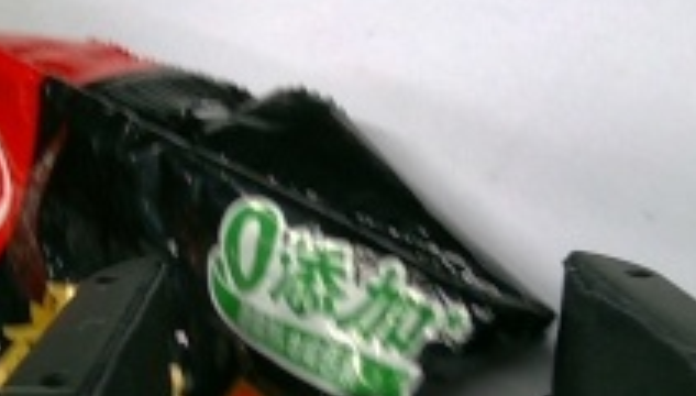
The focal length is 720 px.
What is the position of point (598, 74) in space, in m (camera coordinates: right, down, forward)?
(0.047, -0.023, 0.139)

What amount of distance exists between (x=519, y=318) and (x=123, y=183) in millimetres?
60

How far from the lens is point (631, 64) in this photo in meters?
0.138

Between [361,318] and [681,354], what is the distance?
42 millimetres

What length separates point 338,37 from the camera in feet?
0.552

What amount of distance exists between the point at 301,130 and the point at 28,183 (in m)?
0.058

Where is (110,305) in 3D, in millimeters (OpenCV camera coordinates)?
(-27, 12, 79)

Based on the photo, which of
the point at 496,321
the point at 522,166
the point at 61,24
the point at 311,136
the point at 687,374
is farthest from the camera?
the point at 61,24

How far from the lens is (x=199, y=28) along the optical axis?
188 millimetres

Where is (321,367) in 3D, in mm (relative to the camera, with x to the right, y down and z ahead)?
(-4, 24, 100)

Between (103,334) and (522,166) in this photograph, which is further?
(522,166)

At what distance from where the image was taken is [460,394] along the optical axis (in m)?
0.114

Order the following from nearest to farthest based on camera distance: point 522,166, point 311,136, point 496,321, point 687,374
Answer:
point 687,374 < point 496,321 < point 311,136 < point 522,166

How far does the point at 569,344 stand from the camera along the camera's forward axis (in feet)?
0.289

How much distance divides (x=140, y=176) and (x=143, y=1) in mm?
116

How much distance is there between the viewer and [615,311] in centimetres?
7.9

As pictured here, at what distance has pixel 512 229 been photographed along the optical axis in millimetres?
127

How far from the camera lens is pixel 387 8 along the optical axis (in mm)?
168

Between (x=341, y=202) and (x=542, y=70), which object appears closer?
(x=341, y=202)

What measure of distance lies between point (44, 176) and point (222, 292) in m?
0.047

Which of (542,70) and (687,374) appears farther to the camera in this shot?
(542,70)

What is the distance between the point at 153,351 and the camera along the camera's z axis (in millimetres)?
81

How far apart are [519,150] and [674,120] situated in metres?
0.026
